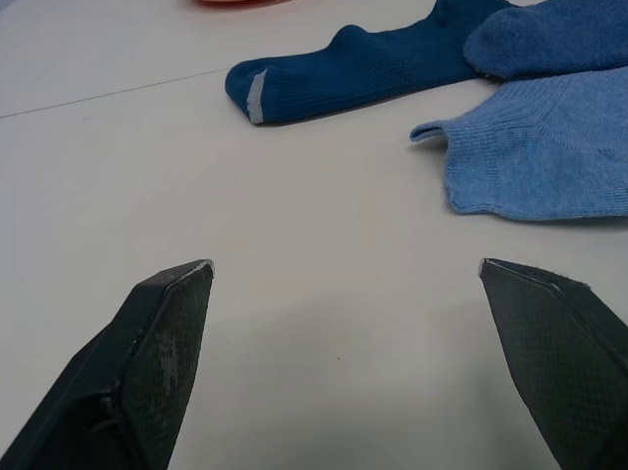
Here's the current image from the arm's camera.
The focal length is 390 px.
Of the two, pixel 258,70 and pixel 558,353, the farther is pixel 258,70.
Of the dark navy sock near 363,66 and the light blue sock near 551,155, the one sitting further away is the dark navy sock.
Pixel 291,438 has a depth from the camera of 10 cm.
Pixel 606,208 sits 13 cm from the camera.
